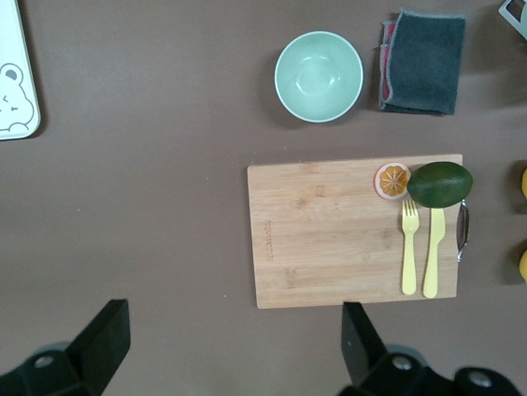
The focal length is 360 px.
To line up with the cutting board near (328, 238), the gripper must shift right.
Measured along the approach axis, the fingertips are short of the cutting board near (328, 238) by 40.2 cm.
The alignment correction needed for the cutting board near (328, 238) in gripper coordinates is 11.8 cm to the right and 8.2 cm down.
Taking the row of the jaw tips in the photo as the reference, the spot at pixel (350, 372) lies below it.
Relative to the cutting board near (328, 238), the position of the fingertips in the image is lower.
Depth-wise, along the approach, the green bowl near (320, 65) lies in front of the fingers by 38.0 cm.
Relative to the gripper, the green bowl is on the right.
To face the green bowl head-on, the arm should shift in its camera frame up.
